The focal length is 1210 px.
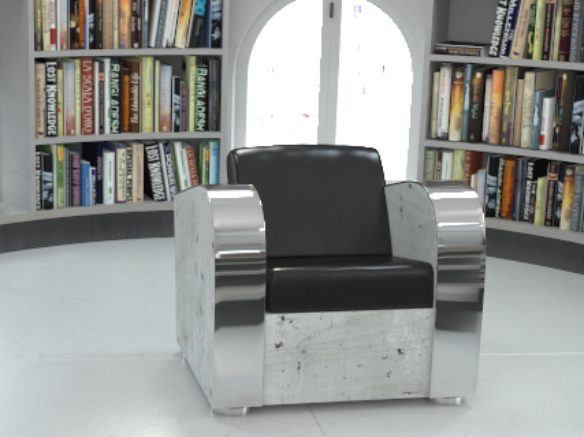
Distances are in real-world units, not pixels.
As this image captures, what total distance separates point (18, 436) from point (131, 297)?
4.83ft

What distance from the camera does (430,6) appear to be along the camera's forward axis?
18.3ft

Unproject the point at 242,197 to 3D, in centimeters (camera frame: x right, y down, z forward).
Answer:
(-14, -6, 353)

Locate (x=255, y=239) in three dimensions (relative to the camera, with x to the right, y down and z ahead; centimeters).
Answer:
(-11, 6, 347)

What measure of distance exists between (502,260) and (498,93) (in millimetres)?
751

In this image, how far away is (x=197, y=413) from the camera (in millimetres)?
3580

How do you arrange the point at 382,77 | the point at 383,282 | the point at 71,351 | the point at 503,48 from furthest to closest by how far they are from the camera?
1. the point at 382,77
2. the point at 503,48
3. the point at 71,351
4. the point at 383,282

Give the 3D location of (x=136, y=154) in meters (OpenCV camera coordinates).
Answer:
(-0.74, -0.30, 5.70)

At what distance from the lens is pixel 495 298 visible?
196 inches

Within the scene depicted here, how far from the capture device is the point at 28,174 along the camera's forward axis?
544 centimetres

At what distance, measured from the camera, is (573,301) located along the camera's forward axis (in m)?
4.97

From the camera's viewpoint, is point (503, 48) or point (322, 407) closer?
point (322, 407)

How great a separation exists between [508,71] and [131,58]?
175 centimetres

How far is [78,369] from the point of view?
3.91 m

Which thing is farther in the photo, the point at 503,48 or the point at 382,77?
the point at 382,77

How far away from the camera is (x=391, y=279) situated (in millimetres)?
3613

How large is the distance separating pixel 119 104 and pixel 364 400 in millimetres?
2389

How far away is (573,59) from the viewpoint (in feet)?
17.5

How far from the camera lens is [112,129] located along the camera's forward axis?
563cm

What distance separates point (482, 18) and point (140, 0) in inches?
63.1

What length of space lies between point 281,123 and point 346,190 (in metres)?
26.9

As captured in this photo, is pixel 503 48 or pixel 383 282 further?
pixel 503 48

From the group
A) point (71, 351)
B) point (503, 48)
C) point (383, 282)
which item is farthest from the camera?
point (503, 48)
